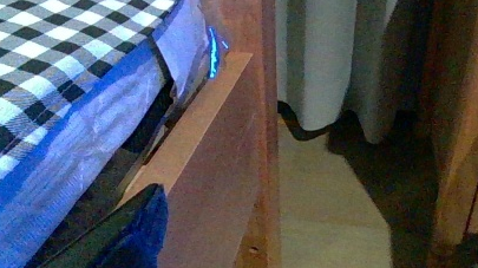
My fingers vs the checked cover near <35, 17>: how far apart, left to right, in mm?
Probably 152 mm left.
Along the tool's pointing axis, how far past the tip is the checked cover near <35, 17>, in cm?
15.9 cm more.
